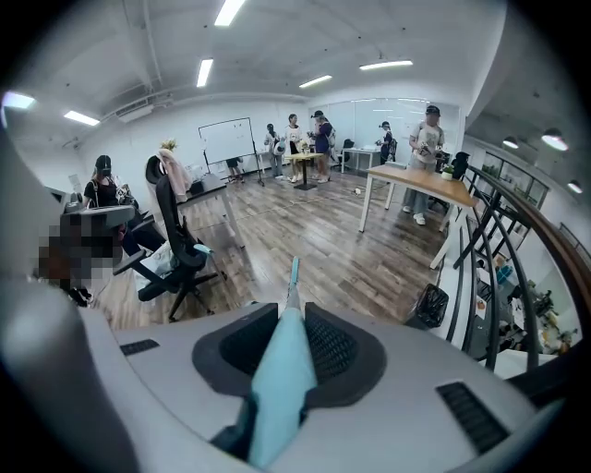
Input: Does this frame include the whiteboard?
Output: yes
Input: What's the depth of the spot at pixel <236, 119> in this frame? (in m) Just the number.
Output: 2.60
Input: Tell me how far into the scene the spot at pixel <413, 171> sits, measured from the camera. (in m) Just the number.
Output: 1.24
